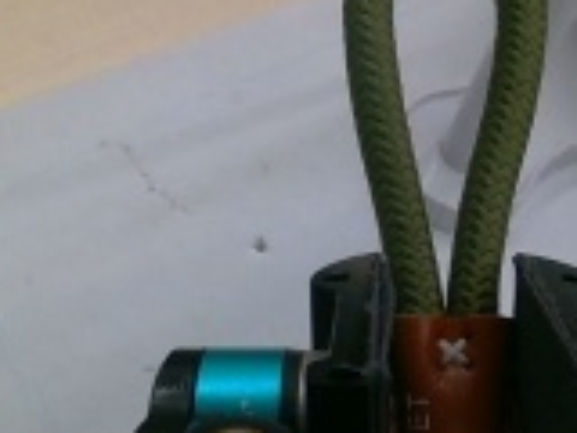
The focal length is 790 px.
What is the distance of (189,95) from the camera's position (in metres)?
0.32

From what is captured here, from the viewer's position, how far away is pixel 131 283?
27.6 cm

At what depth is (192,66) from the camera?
12.71 inches

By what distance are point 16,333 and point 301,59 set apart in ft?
0.51

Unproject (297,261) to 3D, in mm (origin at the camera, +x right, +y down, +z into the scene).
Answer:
(4, 17, 287)

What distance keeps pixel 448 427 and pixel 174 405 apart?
1.31 inches

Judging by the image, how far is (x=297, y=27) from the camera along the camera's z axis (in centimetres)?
33.9

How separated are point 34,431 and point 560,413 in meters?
0.21

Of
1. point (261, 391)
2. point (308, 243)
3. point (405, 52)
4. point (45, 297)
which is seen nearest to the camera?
point (261, 391)

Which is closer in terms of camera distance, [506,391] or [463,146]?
[506,391]

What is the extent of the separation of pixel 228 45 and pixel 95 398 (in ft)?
0.50

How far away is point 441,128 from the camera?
1.005ft

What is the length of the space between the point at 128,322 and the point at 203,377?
18.9 centimetres

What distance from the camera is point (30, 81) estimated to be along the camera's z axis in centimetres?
33.3

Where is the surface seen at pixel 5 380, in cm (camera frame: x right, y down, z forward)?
(-8.9, 5.3, 25.6)

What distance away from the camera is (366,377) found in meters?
0.08

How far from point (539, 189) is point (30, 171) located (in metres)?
0.20

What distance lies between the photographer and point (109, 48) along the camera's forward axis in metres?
0.35

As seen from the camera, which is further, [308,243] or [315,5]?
[315,5]

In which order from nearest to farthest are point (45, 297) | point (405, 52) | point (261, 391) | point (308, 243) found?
point (261, 391) < point (45, 297) < point (308, 243) < point (405, 52)

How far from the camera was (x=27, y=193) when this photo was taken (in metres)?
0.29

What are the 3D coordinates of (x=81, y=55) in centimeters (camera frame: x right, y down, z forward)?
(-8.4, -6.6, 34.2)

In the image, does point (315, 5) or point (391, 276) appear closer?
point (391, 276)
